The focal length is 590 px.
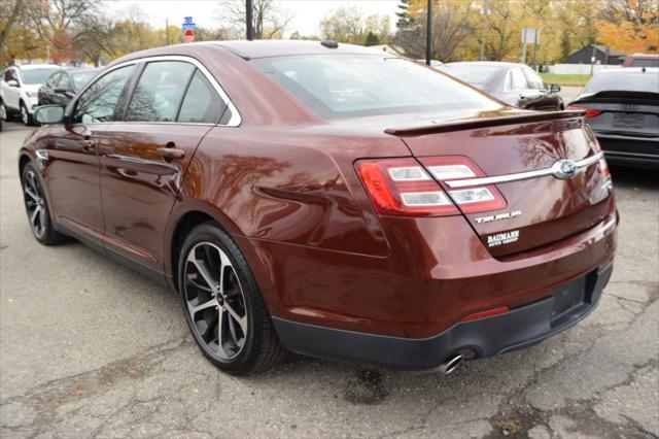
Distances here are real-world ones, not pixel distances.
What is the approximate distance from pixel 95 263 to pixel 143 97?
66.1 inches

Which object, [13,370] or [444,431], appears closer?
[444,431]

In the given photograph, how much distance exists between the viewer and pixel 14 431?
8.11 ft

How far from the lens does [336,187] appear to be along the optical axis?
2.19 m

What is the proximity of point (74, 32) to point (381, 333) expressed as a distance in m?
43.7

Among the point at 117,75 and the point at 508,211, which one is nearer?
the point at 508,211

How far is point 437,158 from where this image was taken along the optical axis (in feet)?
6.95

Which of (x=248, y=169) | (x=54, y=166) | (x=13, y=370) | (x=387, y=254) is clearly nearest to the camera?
(x=387, y=254)

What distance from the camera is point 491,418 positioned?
250cm

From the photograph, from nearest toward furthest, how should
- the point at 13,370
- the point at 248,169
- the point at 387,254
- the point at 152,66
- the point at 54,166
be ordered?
the point at 387,254 < the point at 248,169 < the point at 13,370 < the point at 152,66 < the point at 54,166

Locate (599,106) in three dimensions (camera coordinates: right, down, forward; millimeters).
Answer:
(3139, -1309, 6852)

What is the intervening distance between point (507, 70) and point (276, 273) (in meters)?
7.66

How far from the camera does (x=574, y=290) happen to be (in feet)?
8.17

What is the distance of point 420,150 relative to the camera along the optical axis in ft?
6.97

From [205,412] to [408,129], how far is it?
150 centimetres

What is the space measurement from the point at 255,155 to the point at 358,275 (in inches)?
28.5

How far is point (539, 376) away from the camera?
9.30ft

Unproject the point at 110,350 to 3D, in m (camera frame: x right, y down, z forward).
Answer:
(-1.18, 0.71, 3.17)

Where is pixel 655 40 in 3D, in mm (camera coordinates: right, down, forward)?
(15786, -8653, 28578)

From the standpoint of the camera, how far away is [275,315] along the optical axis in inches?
97.6

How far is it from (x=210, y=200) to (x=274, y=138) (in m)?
0.43

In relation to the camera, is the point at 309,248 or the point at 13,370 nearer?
the point at 309,248

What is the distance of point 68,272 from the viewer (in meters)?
4.42
